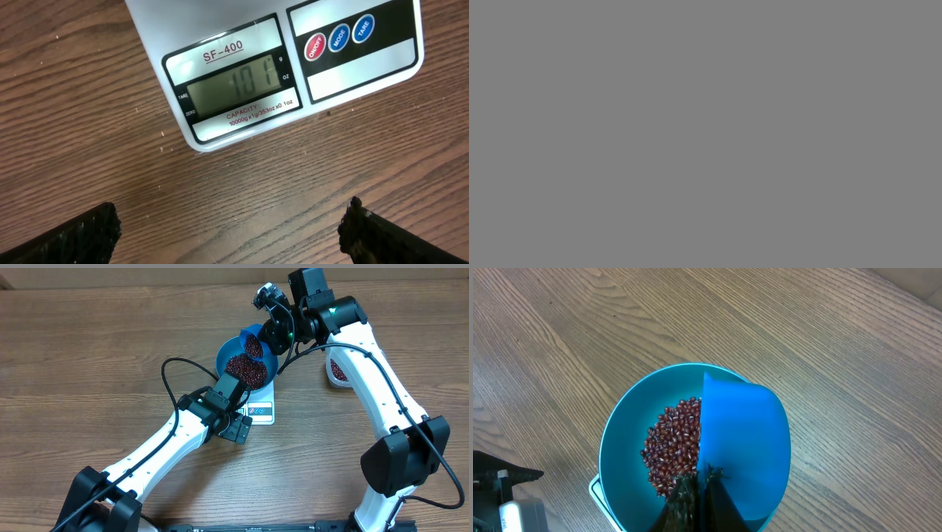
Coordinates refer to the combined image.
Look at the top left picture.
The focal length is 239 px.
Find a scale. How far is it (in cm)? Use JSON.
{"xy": [213, 23], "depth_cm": 12.8}
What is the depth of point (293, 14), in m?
0.129
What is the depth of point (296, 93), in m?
0.142
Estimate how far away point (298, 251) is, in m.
0.180
